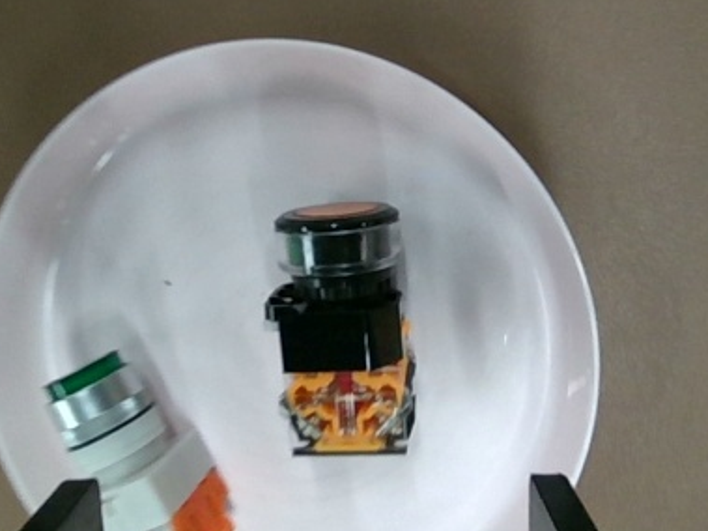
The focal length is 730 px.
Estimate the distance between the camera and the spot at column 451, row 438. A rough figure will do. Write numbers in words. twenty-two centimetres
the depth at the spot at column 361, row 193? A rough figure will do. Write numbers in words. twenty-one centimetres
From where this photo was taken, how far away is the spot at column 540, row 391? A rough figure will do. Write numbers in words. twenty-one centimetres
